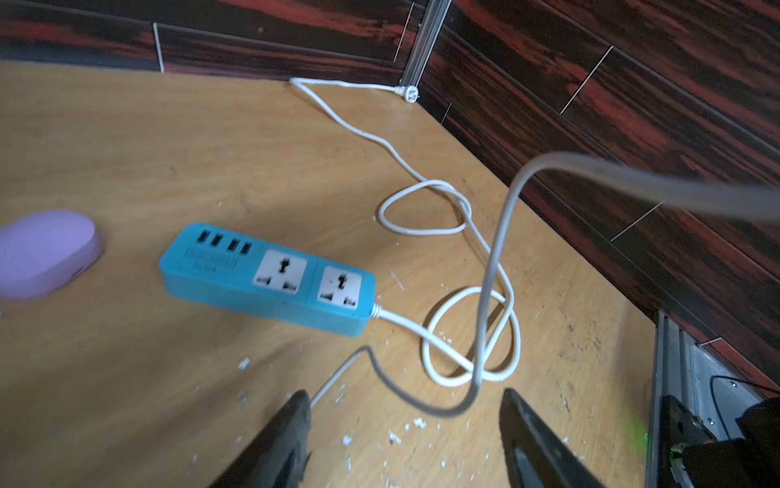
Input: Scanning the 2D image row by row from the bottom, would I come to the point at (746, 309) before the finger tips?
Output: No.
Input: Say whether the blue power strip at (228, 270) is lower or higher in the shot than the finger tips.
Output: The blue power strip at (228, 270) is higher in the shot.
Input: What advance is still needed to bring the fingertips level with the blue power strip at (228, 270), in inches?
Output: 4.5 inches or so.
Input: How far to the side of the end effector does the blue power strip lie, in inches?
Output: 5.1 inches to the left to line up with the blue power strip.
